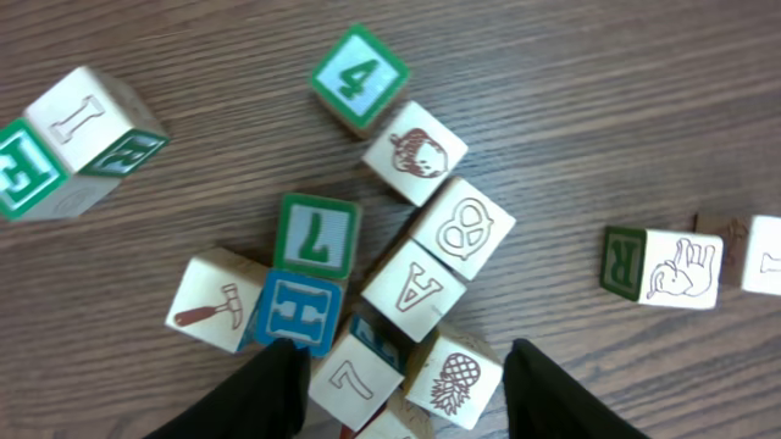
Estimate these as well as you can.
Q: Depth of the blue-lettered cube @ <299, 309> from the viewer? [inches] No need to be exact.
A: 6 inches
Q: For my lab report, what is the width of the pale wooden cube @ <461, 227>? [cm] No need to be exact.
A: 3 centimeters
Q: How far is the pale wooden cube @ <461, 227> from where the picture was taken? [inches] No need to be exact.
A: 6 inches
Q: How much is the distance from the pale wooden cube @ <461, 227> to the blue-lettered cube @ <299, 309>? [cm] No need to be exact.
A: 7 centimeters
